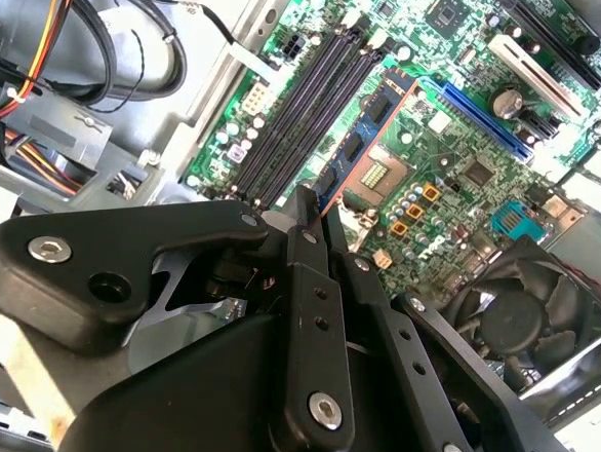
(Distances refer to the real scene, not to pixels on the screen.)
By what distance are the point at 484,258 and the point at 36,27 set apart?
37.0 cm

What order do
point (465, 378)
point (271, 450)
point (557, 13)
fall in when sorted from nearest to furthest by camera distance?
1. point (271, 450)
2. point (465, 378)
3. point (557, 13)

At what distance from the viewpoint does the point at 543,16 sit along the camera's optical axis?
10.30 inches

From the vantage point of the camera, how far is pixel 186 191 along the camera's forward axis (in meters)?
0.32

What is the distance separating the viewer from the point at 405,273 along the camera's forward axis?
353 mm

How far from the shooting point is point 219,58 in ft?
0.90

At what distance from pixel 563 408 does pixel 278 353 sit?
226 millimetres

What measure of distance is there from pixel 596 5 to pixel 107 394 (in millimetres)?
319

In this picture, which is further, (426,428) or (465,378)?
(465,378)

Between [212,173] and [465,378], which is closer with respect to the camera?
[465,378]

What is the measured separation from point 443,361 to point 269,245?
0.06 meters

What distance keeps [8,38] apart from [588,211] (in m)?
0.41

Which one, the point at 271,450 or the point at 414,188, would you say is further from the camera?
the point at 414,188

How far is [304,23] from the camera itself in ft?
0.84

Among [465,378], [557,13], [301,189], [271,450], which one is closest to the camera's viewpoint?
[271,450]

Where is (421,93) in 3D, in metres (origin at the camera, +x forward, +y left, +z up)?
(0.275, -0.082, 0.089)

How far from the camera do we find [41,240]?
0.227 ft

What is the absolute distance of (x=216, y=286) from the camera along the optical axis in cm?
10.7

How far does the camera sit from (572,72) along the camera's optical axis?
0.28 metres

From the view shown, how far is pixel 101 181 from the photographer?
24.9 cm

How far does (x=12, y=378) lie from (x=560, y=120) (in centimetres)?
33.8

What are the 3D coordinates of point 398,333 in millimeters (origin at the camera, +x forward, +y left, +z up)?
(92, -22, -24)

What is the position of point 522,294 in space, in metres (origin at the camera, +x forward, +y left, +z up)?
(0.262, -0.143, -0.044)
